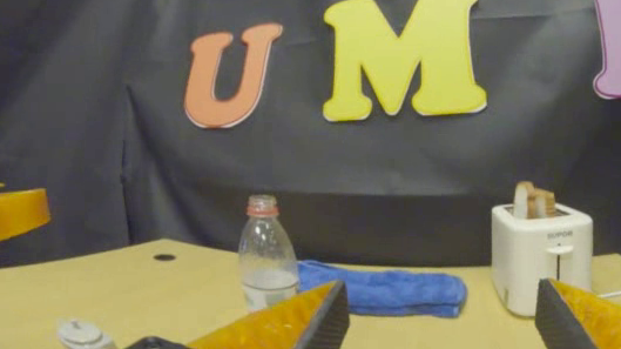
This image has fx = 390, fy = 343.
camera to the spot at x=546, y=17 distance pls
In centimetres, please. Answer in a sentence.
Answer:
Its depth is about 55.2 cm.
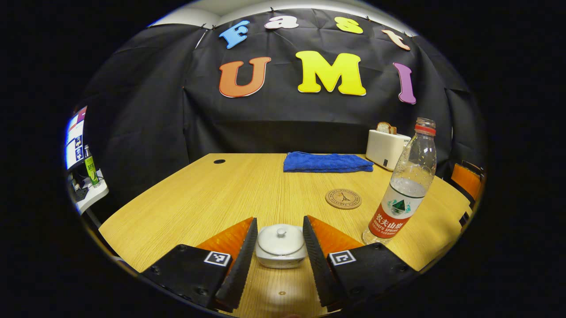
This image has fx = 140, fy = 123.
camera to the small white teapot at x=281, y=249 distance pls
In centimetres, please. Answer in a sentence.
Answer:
Its depth is about 10.8 cm.
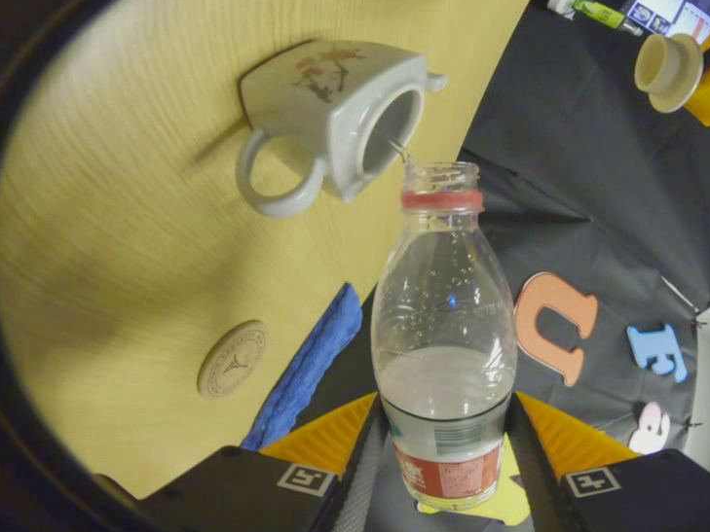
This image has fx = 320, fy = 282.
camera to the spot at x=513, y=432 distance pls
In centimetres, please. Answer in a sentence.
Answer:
Its depth is about 10.5 cm.
